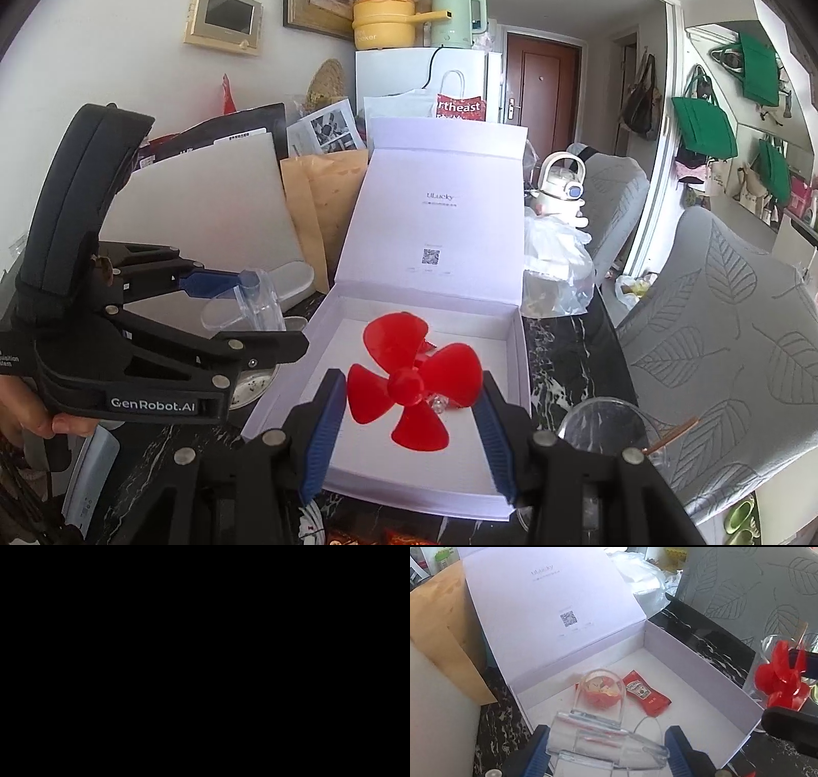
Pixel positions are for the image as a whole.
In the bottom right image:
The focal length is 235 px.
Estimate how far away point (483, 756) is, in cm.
26.3
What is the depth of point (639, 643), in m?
0.372
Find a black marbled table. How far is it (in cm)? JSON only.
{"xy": [713, 645], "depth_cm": 39.0}
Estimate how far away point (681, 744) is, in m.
0.098
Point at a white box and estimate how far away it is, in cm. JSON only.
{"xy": [713, 684], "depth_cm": 28.3}
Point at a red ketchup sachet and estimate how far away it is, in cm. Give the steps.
Pixel: (646, 693)
Endpoints: (623, 678), (664, 712)
Size in the image = sqrt((664 - 623)^2 + (712 - 678)^2) = 53 px
Actual size: about 7.5 cm
Distance = focal length * actual size / size in the image = 235 * 7.5 / 53 = 33.3 cm
